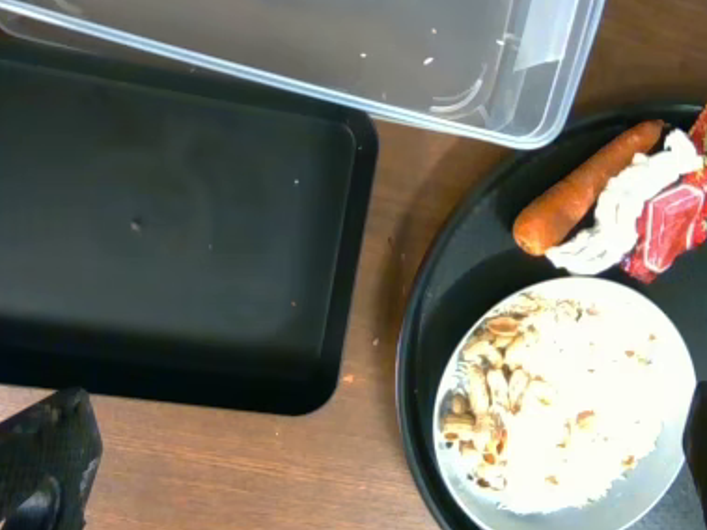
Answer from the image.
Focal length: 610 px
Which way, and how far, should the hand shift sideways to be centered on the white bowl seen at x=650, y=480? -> right 17.9 cm
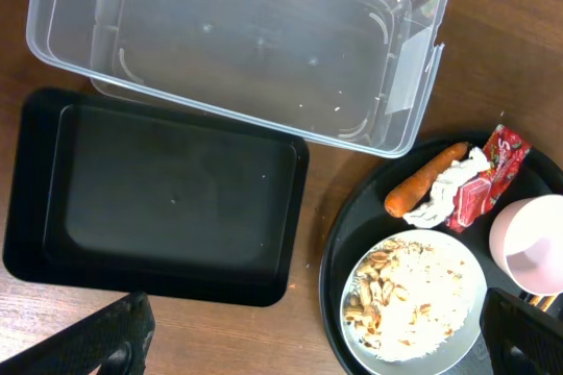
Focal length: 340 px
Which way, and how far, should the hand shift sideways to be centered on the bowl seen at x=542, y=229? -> right 28.5 cm
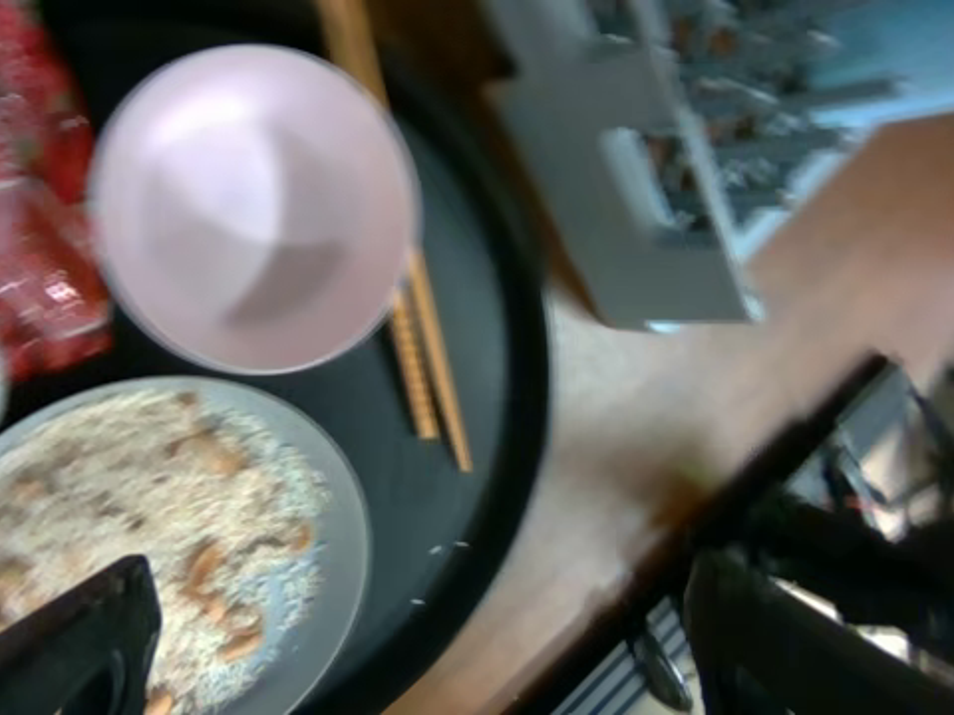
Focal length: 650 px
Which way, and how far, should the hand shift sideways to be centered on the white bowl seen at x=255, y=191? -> left 7.5 cm
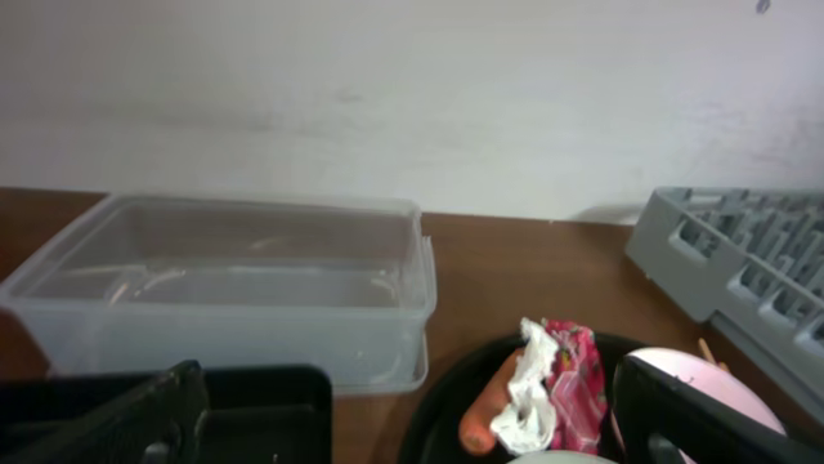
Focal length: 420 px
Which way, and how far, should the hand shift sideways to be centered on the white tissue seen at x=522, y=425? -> right 8.7 cm
